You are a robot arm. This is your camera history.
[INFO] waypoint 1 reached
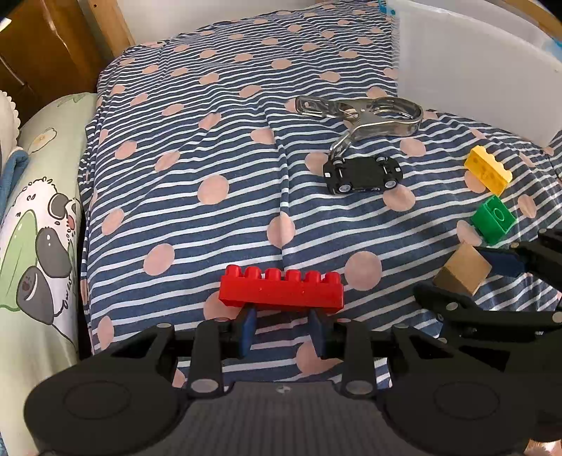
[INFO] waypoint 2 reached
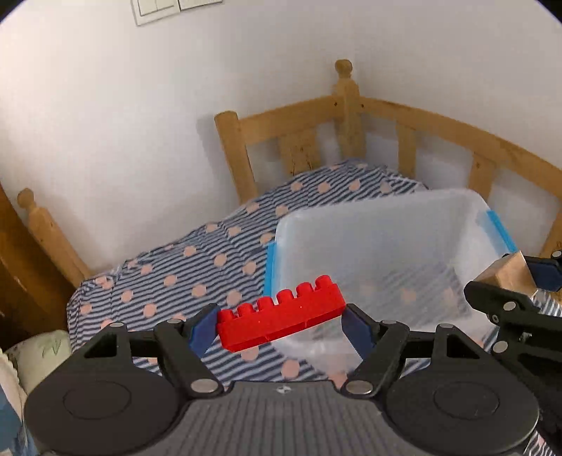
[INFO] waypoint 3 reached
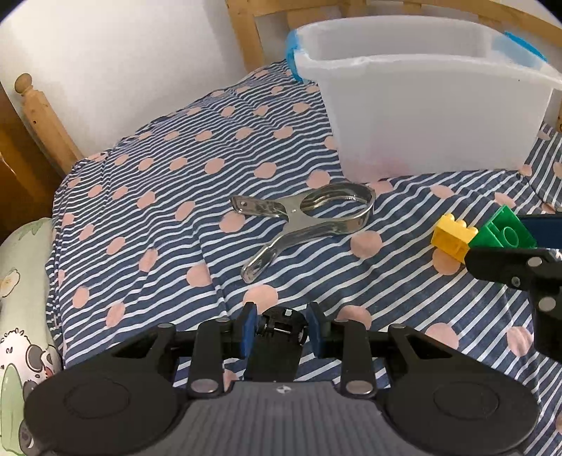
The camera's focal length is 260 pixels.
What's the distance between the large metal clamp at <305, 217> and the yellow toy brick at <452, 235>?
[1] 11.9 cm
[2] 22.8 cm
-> [1] 11.9 cm
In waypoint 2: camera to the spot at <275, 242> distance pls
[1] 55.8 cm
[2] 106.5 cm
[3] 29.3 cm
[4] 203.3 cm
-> [3] 29.3 cm
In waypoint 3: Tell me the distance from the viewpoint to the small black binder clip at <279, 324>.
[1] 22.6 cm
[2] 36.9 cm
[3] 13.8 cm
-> [3] 13.8 cm
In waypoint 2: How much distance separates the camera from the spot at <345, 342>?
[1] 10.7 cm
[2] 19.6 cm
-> [2] 19.6 cm
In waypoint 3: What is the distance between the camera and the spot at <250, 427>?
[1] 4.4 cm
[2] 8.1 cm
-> [1] 4.4 cm
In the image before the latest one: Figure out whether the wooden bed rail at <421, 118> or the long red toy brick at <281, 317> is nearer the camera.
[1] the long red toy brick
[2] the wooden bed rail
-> [1] the long red toy brick
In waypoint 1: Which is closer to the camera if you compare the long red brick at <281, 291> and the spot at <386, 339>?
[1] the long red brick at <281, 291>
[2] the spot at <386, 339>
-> [2] the spot at <386, 339>
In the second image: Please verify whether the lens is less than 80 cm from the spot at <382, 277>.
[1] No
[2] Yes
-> [2] Yes
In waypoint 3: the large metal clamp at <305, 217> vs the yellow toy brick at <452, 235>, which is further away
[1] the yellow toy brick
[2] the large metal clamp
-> [2] the large metal clamp
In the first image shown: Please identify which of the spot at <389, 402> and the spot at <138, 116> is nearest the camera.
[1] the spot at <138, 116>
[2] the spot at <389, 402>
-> [2] the spot at <389, 402>
